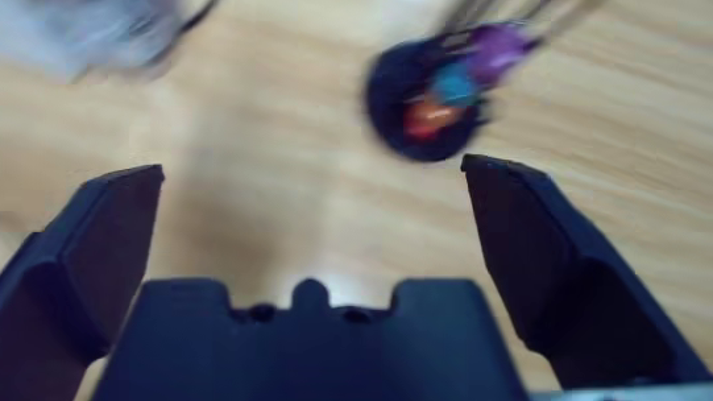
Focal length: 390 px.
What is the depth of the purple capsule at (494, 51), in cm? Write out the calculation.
Physical size ~ 3.0 cm
Edge pixels: (475, 33), (512, 68)
Size in the image = sqrt((512 - 475)**2 + (68 - 33)**2) = 51 px
Depth = focal length * physical size / size in the image = 390 * 3.0 / 51 = 22.9 cm
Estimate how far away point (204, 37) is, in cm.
33.8
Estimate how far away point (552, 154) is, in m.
0.343
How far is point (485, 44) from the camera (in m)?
0.224
